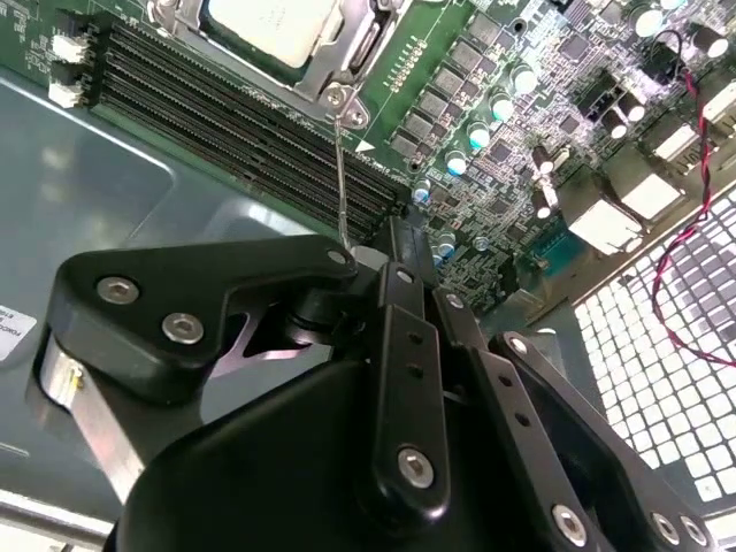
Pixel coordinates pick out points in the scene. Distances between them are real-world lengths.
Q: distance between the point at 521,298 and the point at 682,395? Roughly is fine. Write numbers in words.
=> three inches
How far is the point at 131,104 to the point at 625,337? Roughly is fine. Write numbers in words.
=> nine inches
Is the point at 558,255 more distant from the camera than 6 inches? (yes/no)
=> yes
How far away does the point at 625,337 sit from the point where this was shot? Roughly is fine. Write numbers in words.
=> seven inches
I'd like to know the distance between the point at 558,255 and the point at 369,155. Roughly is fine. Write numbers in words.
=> four inches
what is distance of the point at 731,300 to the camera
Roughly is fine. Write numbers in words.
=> five inches
